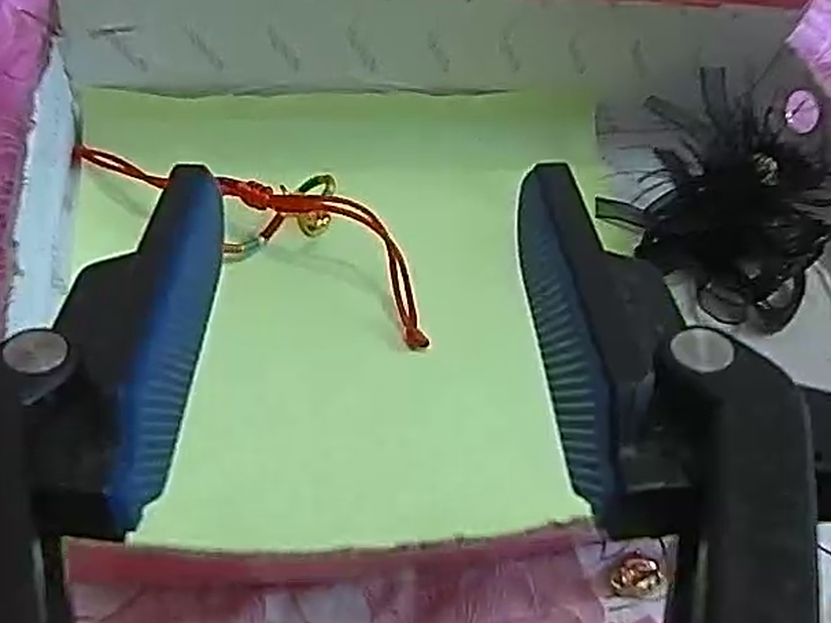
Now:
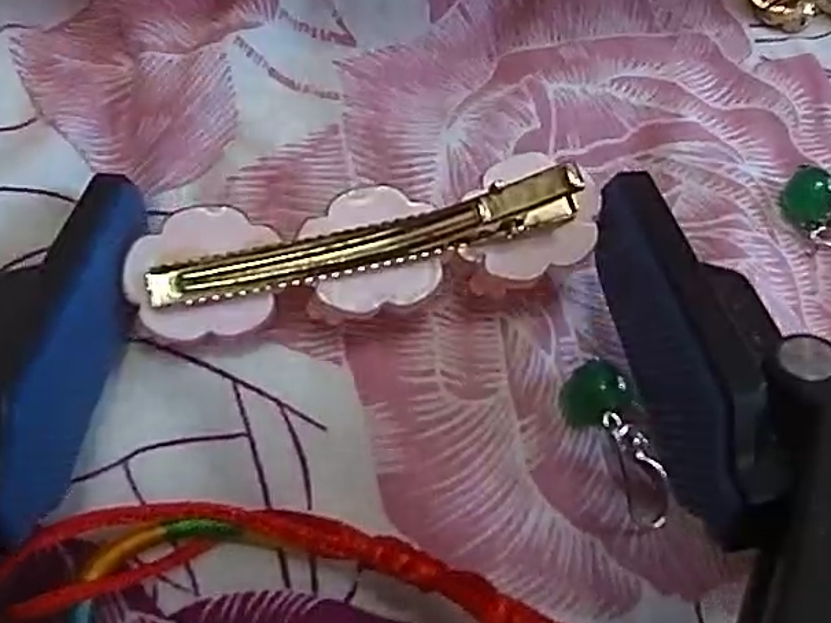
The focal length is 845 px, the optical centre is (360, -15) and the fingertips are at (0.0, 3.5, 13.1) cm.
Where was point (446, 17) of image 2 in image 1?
[381, 617]
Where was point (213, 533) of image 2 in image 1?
out of view
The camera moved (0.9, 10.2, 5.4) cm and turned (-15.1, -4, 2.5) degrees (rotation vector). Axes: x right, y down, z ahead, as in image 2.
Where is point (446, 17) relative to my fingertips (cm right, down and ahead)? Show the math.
Match in image 1: (381, 617)
Lens distortion: too large to triangulate
Depth ≈ 14.6 cm
Right of the camera = (x - centre x) × depth / focal length = (446 - 360) × 14.6 / 845 = 1.5 cm
Down from the camera = (y - centre y) × depth / focal length = (17 - (-15)) × 14.6 / 845 = 0.6 cm
Offset = (right, down, depth) - fingertips = (1.5, 0.6, 14.6) - (0.0, 3.5, 13.1) = (1.5, -2.9, 1.5) cm
Would the fingertips close on that exact spot? no
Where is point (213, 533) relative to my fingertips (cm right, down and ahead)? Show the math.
Match in image 1: out of view, so can't triangulate
Depth ≈ 8.6 cm
Right of the camera ≈ -1.8 cm
Down from the camera ≈ 6.7 cm
Offset = (right, down, depth) - fingertips = (-1.8, 6.7, 8.6) - (0.0, 3.5, 13.1) = (-1.8, 3.2, -4.5) cm
Would the fingertips close on that exact spot? no
